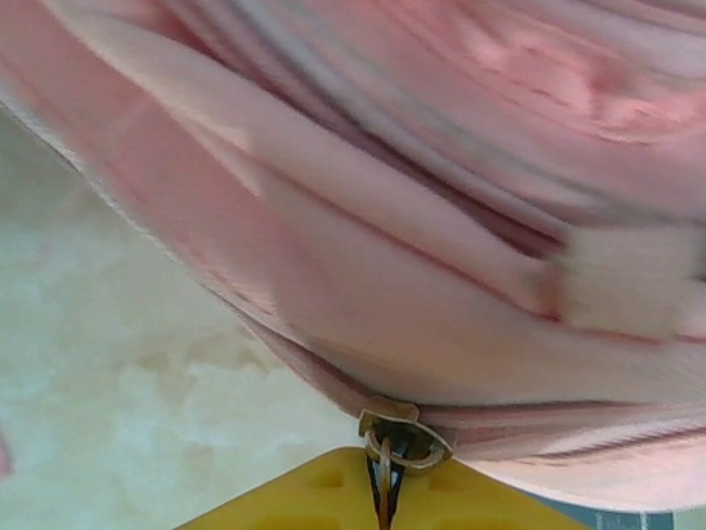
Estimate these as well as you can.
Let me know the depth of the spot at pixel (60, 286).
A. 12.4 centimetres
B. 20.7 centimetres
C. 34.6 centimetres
B
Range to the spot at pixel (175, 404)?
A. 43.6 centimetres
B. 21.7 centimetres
B
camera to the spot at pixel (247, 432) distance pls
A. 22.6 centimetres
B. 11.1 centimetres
A
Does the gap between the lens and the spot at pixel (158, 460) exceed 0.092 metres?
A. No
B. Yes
B
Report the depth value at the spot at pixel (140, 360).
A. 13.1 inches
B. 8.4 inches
B
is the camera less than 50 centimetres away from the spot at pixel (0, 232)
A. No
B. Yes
B
